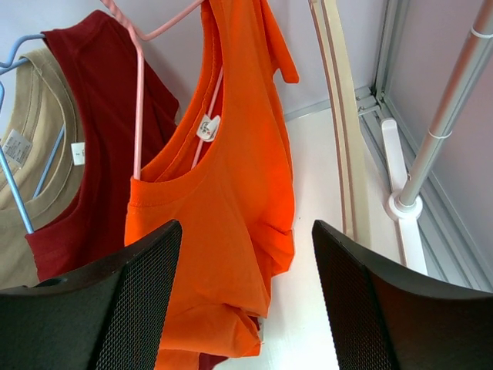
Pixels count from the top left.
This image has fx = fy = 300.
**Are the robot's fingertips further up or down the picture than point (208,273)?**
In the picture, the robot's fingertips appear further up.

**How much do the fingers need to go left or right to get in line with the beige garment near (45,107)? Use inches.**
Taken left-right from the claw, the beige garment near (45,107) is located 9.2 in left.

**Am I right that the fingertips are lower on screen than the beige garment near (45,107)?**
Yes.

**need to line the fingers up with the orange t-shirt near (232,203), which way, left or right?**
Measured against the claw, the orange t-shirt lies left.

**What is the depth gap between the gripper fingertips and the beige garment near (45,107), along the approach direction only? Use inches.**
The beige garment near (45,107) lies ahead of the gripper tips, along the gripper axis, by 8.1 in.

